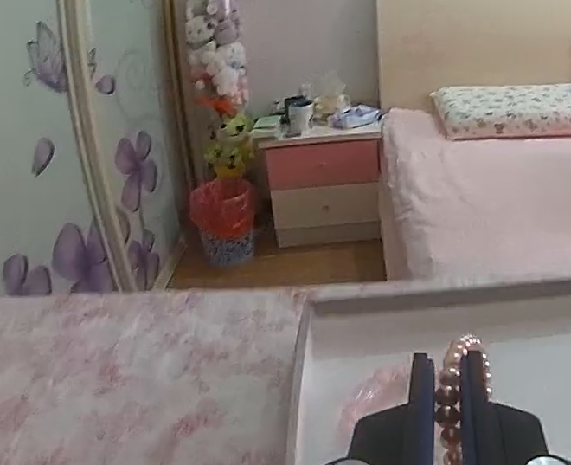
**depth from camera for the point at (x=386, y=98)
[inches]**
85.0 in

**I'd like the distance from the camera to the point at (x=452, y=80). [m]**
2.096 m

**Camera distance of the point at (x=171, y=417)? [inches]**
13.6 in

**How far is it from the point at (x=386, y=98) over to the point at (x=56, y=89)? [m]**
1.342 m

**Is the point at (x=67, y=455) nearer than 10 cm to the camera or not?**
nope

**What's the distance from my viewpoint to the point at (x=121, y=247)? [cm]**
169.6 cm

